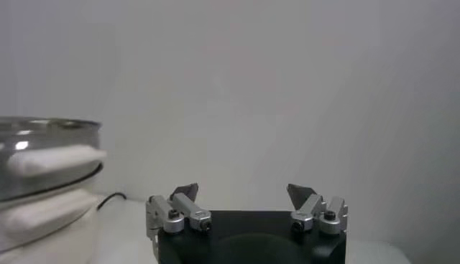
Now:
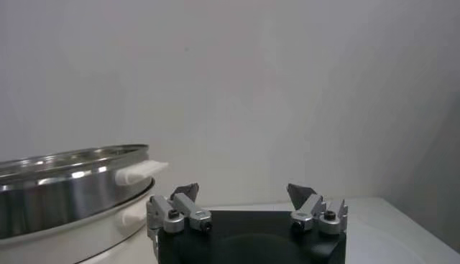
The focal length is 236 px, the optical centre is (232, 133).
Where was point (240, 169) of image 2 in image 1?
[225, 173]
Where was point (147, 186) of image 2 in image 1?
[78, 179]
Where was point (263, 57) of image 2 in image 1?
[274, 41]
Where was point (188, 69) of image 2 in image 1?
[184, 44]
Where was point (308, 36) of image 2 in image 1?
[336, 21]
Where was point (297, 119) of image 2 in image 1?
[303, 125]
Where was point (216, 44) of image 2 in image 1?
[220, 19]
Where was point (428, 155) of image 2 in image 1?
out of view
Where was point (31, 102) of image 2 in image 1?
[19, 60]
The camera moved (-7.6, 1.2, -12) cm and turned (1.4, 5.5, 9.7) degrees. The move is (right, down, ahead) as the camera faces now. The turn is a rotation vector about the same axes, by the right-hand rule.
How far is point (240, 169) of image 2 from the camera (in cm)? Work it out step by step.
Same point in image 1: (225, 173)
Lens distortion: small
Corrected for the turn = (225, 173) rotated by (-1.4, -5.5, -9.7) degrees = (210, 182)
Shift in x = 210 - 240 = -30 px
Pixels from centre = 210 - 232 = -22 px
Depth = (focal length * move right - pixels from centre * move ahead) / shift = (236 * (-7.6) - (-22) * (-12)) / (-30) = (-1793.6 - 264) / (-30) = -2057.6 / (-30) = 68.6 cm
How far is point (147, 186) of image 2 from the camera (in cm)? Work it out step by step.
Same point in image 1: (78, 179)
Lens distortion: small
Corrected for the turn = (78, 179) rotated by (-1.4, -5.5, -9.7) degrees = (54, 218)
Shift in x = 54 - 147 = -93 px
Pixels from centre = 54 - 232 = -178 px
Depth = (focal length * move right - pixels from centre * move ahead) / shift = (236 * (-7.6) - (-178) * (-12)) / (-93) = (-1793.6 - 2136) / (-93) = -3929.6 / (-93) = 42.3 cm
